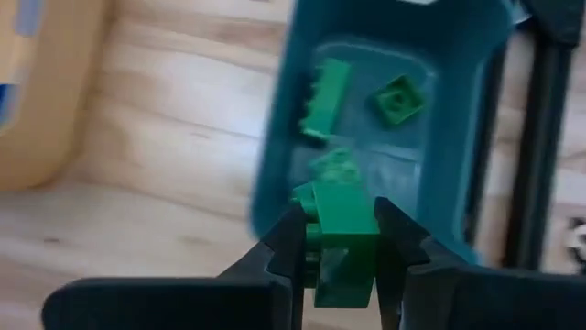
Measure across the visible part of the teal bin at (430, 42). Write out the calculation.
Real span ~ 14.7 cm
Edges: (274, 99), (476, 133)
Span in the image = sqrt((476 - 274)**2 + (133 - 99)**2) = 205 px
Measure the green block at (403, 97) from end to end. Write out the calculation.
Real span ~ 3.5 cm
Edges: (382, 113), (416, 88)
Span in the image = sqrt((416 - 382)**2 + (113 - 88)**2) = 42 px
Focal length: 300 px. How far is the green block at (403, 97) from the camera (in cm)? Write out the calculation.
Depth = focal length * real span / span in the image = 300 * 3.5 / 42 = 25.0 cm
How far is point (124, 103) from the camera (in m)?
0.269
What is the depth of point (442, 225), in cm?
22.1
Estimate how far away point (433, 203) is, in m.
0.240
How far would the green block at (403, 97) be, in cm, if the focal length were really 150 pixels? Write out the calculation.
Depth = focal length * real span / span in the image = 150 * 3.5 / 42 = 12.5 cm
